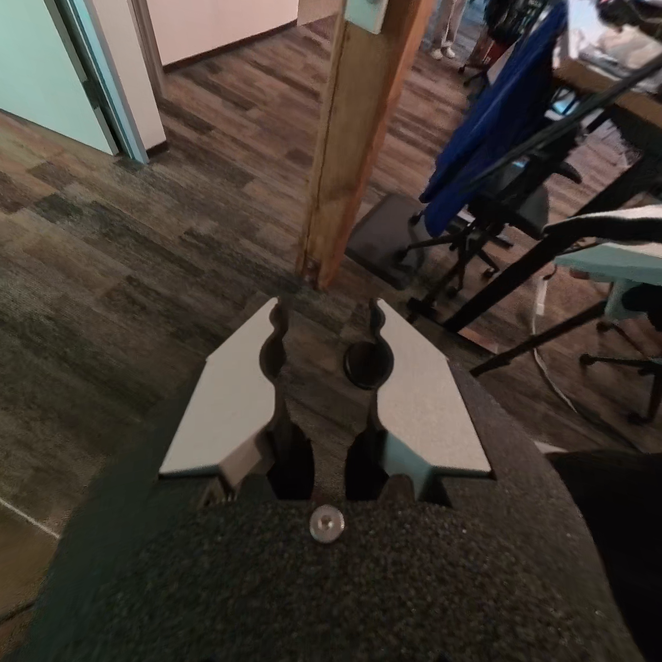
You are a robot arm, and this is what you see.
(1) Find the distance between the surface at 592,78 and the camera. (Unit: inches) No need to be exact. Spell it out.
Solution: twenty-six inches
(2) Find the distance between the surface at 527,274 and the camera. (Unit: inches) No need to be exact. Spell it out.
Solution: forty-five inches
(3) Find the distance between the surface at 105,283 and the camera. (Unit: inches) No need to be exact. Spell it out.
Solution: fifty inches
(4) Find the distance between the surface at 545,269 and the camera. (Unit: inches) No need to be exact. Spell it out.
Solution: eighty-two inches
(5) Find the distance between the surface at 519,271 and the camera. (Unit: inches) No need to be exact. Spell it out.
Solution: forty-five inches
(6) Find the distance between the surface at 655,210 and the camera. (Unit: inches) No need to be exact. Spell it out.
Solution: eight inches
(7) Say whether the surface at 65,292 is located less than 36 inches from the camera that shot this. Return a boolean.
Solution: false
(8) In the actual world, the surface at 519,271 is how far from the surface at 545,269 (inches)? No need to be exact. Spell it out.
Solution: fifty inches
